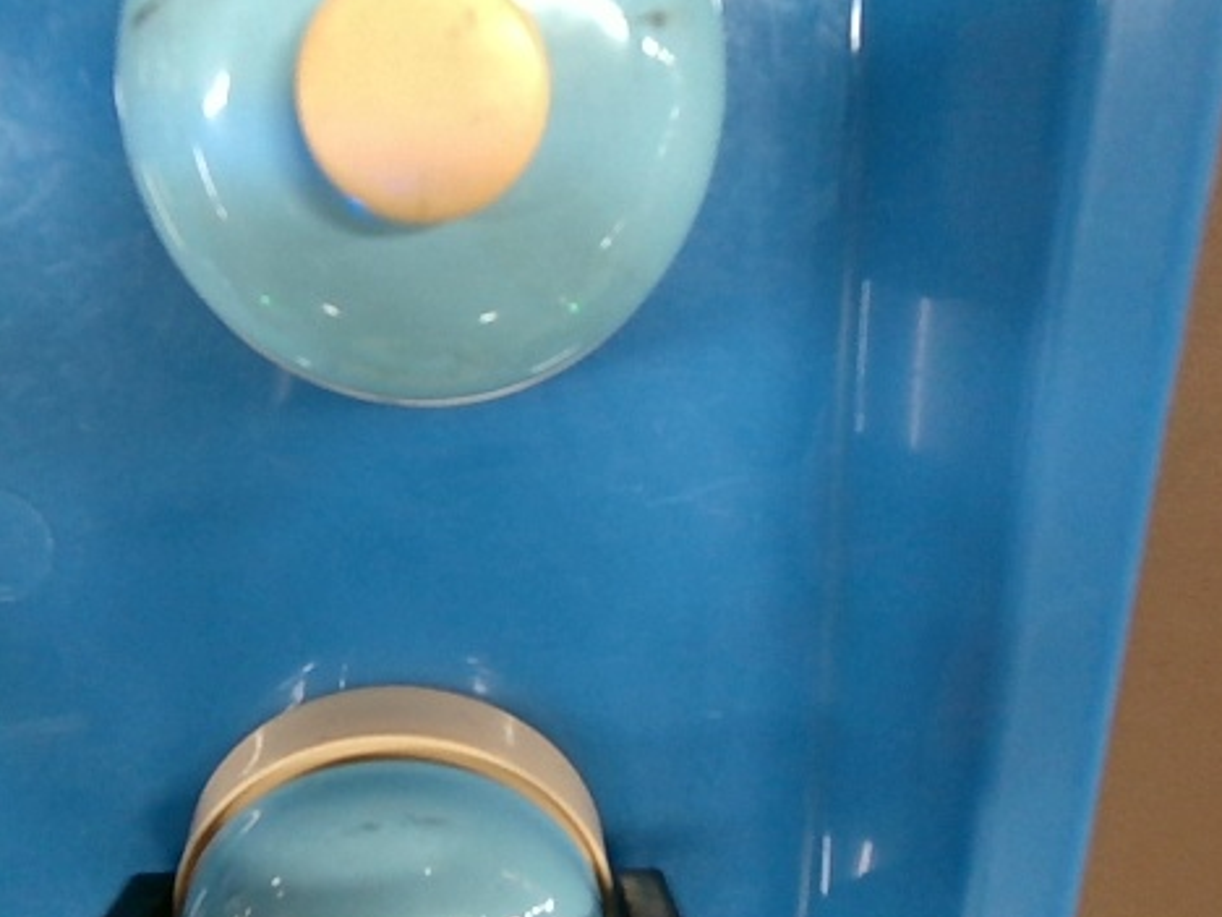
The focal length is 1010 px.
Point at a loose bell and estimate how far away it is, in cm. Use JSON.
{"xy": [419, 160], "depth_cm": 7.9}
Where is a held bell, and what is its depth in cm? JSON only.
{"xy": [395, 866], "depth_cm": 12.2}
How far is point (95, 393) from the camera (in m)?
0.128
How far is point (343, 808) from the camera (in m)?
0.126
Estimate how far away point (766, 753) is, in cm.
14.9
